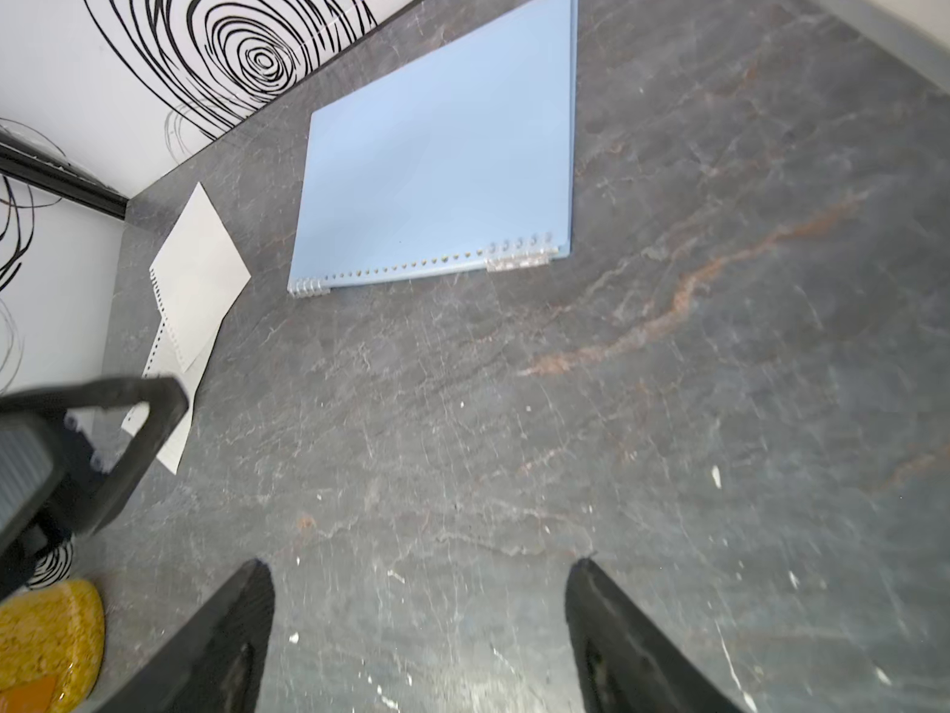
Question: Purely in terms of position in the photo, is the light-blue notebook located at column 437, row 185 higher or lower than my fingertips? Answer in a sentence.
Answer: The light-blue notebook located at column 437, row 185 is higher in the photo.

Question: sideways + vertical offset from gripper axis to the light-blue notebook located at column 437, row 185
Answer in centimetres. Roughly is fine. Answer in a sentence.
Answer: To aim the arm at the light-blue notebook, jog it 1 cm right and 5 cm up.

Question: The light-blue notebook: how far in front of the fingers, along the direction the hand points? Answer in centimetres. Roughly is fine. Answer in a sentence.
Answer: Only counting the approach direction, the light-blue notebook is forward of the fingertip plane by 28 cm.

